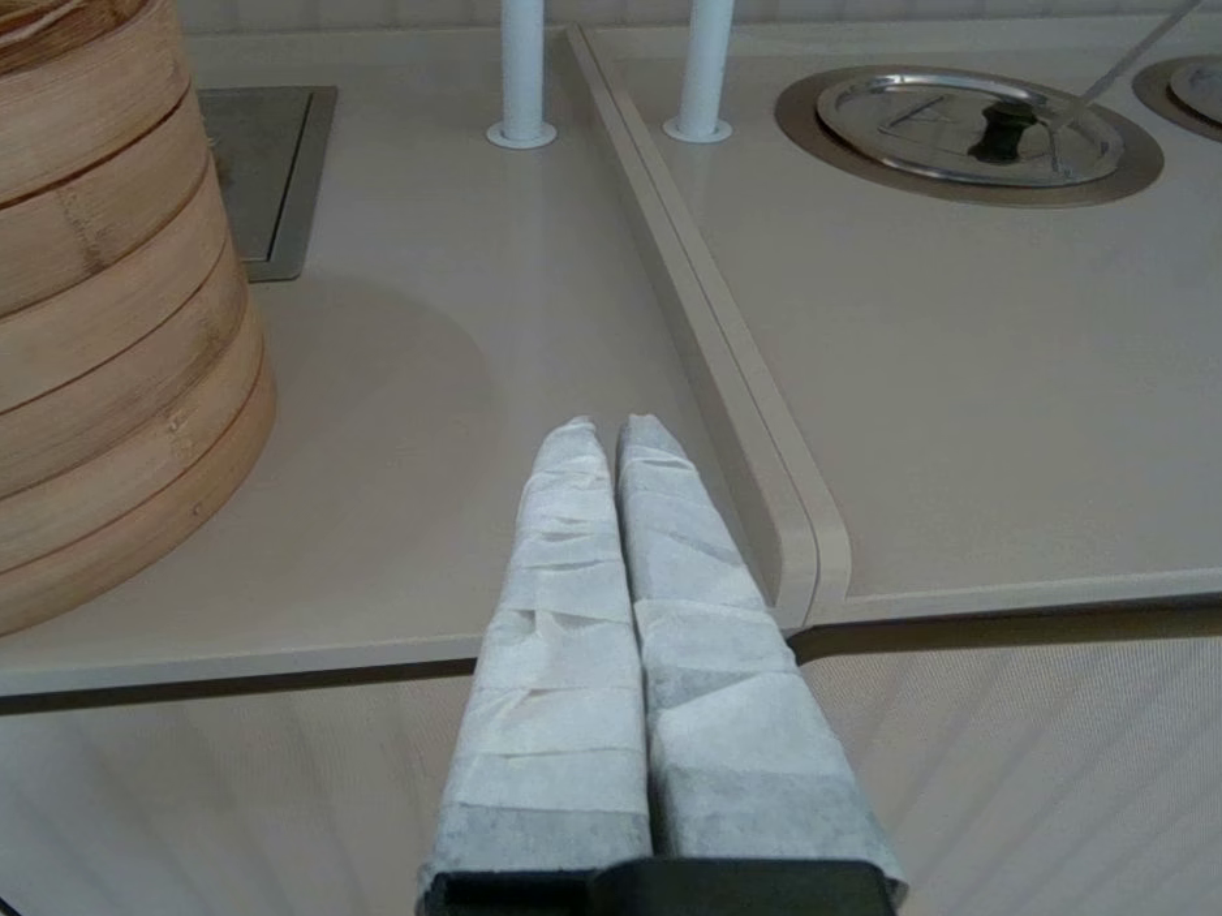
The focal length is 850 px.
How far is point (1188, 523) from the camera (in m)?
0.364
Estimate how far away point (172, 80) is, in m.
0.304
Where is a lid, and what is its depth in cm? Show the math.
Position in the image: (951, 125)
Endpoints: (816, 106), (1123, 150)
Apparent span = sqrt((1123 - 816)^2 + (150 - 106)^2) = 310 px
Real span: about 23.2 cm
Distance = focal length * real span / apparent span = 850 * 23.2 / 310 = 63.6 cm
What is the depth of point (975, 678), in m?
0.359
